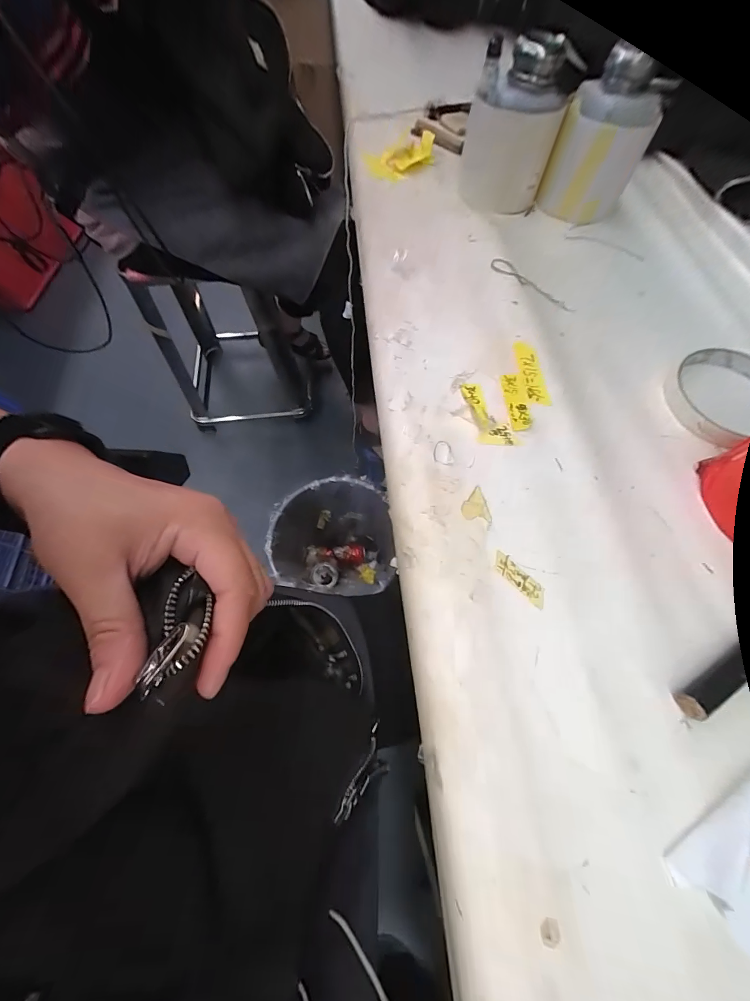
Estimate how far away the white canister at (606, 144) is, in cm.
32.1
